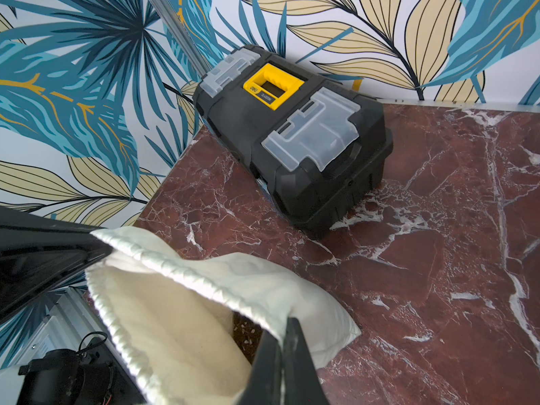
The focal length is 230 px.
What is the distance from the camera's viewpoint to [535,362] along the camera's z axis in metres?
0.261

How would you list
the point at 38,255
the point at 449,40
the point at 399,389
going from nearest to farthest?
the point at 38,255 → the point at 399,389 → the point at 449,40

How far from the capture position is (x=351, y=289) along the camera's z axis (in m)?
0.376

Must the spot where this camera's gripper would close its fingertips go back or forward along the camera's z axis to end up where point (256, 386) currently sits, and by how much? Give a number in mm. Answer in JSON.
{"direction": "back", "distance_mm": 34}

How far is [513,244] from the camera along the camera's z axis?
31.5cm

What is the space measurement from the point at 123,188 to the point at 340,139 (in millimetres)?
667

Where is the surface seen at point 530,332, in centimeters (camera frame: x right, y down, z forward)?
(33.0, 15.3, 27.2)

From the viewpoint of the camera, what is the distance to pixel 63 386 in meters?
0.376

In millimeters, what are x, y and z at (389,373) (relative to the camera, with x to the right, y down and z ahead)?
(168, 222, 311)

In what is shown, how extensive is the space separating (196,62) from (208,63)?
0.123ft

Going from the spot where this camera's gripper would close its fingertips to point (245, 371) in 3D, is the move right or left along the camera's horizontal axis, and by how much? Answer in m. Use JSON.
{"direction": "left", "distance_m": 0.021}

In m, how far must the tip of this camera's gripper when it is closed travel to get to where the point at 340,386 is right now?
0.320

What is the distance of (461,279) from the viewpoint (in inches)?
12.71

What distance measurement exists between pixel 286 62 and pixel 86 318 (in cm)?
71.9

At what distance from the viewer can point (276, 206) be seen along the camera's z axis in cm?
35.5

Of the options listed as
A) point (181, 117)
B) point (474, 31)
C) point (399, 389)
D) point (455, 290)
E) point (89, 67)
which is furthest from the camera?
point (181, 117)

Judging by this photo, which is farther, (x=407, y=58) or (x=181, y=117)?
(x=181, y=117)

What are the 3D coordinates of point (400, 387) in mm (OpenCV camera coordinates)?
(176, 232, 301)

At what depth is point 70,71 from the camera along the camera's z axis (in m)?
0.546

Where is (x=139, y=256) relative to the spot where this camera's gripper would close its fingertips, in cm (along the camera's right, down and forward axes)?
(-8.1, -2.0, 4.1)

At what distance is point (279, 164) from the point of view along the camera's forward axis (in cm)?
31.6

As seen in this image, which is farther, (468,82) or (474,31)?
(468,82)

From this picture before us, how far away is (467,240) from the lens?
340 mm

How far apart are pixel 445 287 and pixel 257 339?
283mm

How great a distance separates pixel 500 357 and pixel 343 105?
0.365 meters

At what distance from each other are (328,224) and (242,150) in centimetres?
19.5
